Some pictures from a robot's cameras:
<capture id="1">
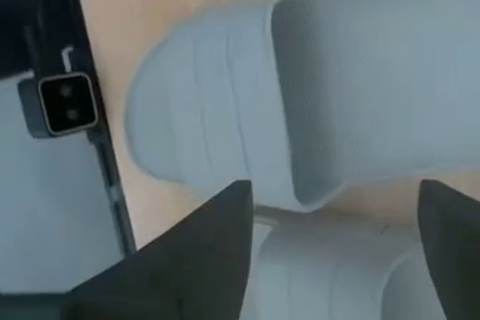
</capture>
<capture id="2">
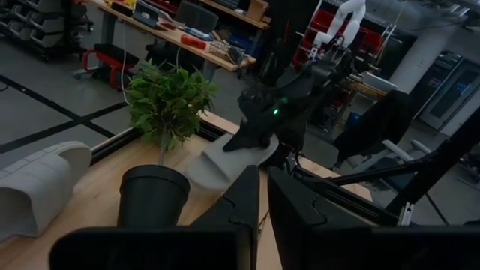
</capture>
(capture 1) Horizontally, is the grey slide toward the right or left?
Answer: right
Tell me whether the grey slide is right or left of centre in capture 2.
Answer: left
